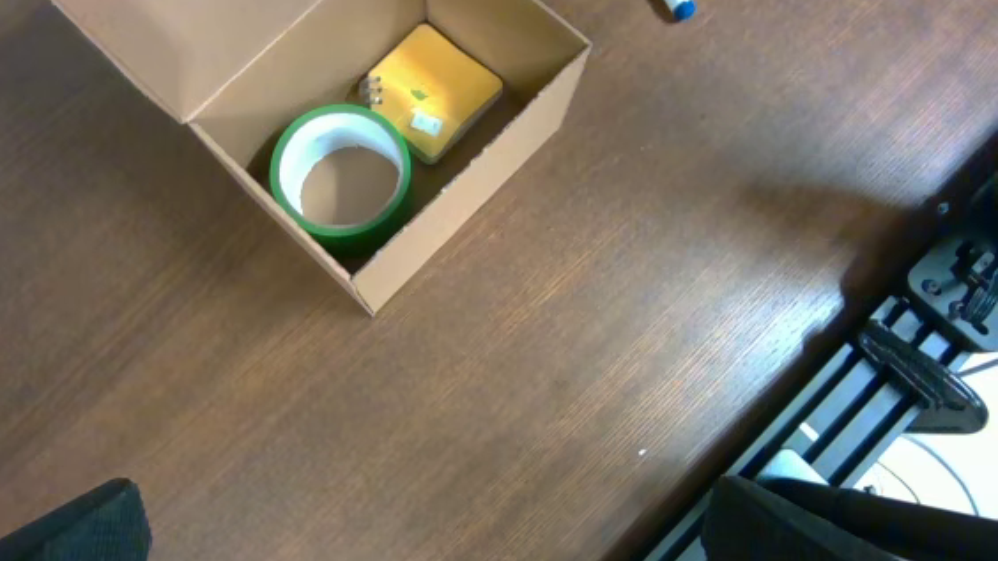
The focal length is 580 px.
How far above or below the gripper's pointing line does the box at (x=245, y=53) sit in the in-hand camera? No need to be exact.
2 in up
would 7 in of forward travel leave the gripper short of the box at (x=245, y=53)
Yes
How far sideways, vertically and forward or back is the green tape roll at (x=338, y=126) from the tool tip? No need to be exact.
2 in left, then 0 in up, then 13 in forward
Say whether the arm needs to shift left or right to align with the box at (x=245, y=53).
Left
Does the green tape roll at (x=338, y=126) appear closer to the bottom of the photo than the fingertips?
No
